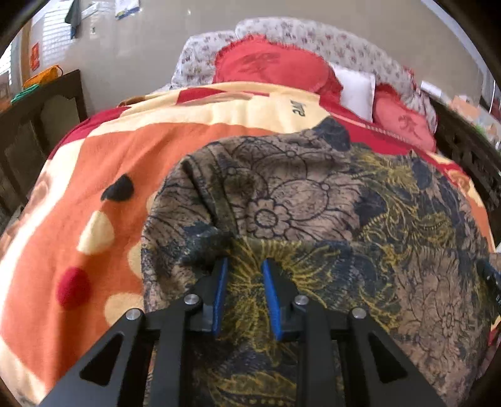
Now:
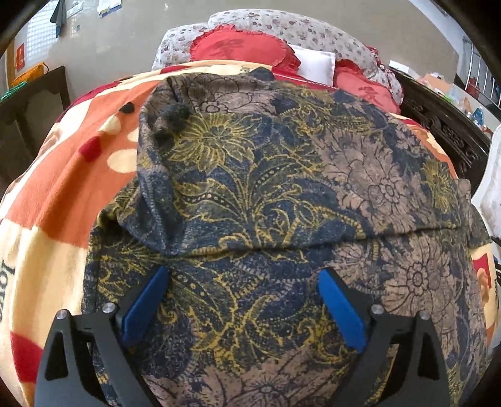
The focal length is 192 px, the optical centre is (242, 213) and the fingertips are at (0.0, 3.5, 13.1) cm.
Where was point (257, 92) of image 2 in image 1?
[335, 182]
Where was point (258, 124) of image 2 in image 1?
[334, 262]
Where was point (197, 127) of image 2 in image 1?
[242, 266]
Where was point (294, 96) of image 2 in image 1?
[381, 187]
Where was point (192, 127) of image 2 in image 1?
[234, 265]
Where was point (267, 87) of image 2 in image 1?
[347, 167]
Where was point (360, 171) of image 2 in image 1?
[431, 306]
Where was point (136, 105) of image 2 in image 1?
[138, 183]
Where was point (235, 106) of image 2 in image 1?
[302, 215]
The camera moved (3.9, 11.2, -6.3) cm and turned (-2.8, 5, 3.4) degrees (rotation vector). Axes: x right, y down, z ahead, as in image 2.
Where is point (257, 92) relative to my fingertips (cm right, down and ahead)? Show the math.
In image 1: (335, 182)
Lens distortion: too large to triangulate
Estimated depth ~ 19.8 cm
Right of the camera ~ 1.9 cm
Down from the camera ~ -14.6 cm
Offset = (right, down, depth) - fingertips = (1.9, -14.6, 19.8) - (0.0, 3.5, 13.1) = (1.9, -18.1, 6.7) cm
Is that point where the fingertips would close? no
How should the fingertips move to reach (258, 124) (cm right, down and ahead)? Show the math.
In image 1: (334, 262)
Lens distortion: too large to triangulate
Estimated depth ~ 18.1 cm
Right of the camera ~ 1.7 cm
Down from the camera ~ -9.2 cm
Offset = (right, down, depth) - fingertips = (1.7, -9.2, 18.1) - (0.0, 3.5, 13.1) = (1.7, -12.7, 5.0) cm
Is that point where the fingertips would close? no
